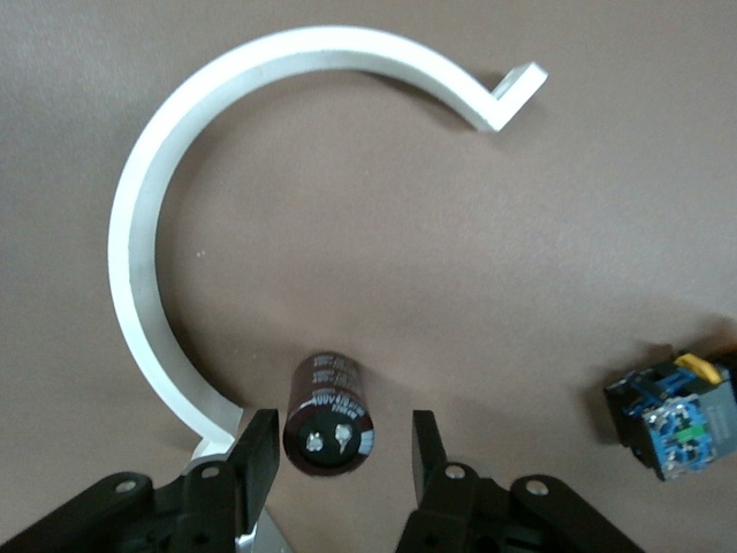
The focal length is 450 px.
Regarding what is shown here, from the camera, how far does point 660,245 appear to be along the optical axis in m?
0.192

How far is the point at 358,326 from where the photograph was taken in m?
0.184

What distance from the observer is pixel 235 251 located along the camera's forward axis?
173mm

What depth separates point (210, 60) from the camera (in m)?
0.160

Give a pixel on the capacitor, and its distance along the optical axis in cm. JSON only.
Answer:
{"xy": [331, 415], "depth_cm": 14.0}

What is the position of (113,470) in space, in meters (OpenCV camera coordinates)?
(-0.107, 0.079, 0.184)

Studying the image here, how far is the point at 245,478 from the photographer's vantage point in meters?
0.122

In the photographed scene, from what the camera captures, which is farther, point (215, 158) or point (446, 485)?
point (215, 158)

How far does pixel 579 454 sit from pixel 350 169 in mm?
166

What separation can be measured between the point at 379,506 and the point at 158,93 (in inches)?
7.54

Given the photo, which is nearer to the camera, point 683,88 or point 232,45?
point 232,45

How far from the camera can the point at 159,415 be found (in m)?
0.181

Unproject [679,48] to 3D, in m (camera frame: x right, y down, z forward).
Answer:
(0.124, -0.093, 0.178)

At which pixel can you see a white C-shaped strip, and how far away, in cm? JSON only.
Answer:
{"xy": [150, 230], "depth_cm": 15.7}

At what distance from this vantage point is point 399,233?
17.9cm

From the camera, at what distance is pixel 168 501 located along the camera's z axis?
11.1 cm

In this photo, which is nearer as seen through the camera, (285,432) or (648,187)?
(285,432)

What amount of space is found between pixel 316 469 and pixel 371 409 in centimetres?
5.3

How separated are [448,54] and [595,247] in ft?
0.327
